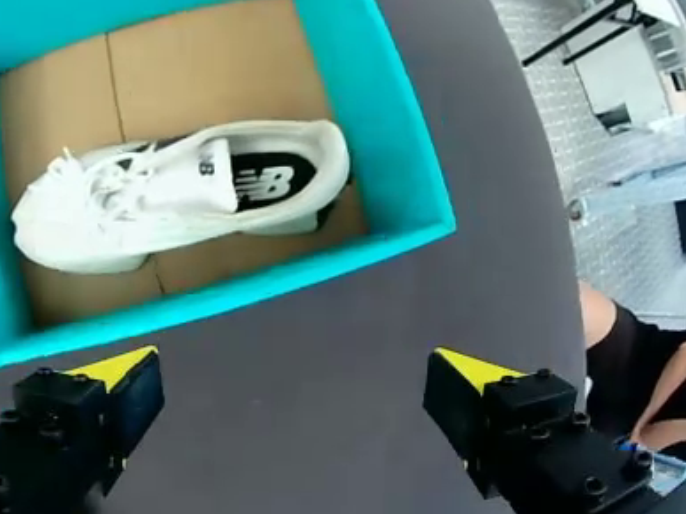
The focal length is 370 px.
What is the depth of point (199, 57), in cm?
34.8
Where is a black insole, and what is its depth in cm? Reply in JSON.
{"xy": [265, 178], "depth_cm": 30.9}
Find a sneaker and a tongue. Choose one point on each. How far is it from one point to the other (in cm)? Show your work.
Sneaker: at (107, 208), depth ≈ 23.6 cm
Tongue: at (194, 181), depth ≈ 24.3 cm
Gap in the image plane ≈ 6.5 cm
Depth gap = 24.3 − 23.6 = 0.7 cm
Straight-line distance = √(gap in the image plane² + depth gap²) = √(6.5² + 0.7²) = 6.5 cm
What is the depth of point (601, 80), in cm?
140.6
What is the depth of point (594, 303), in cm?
70.9
